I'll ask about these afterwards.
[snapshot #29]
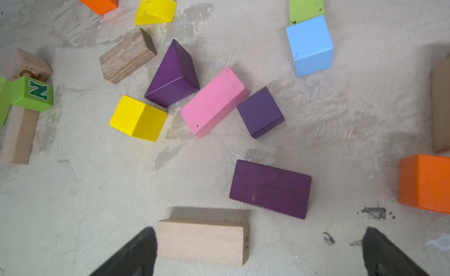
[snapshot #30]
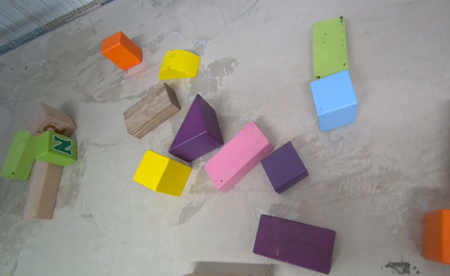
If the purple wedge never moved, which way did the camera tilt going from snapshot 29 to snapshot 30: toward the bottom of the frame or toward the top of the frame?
toward the top of the frame

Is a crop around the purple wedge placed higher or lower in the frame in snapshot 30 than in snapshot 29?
lower

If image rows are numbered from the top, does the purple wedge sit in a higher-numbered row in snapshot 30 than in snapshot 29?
yes

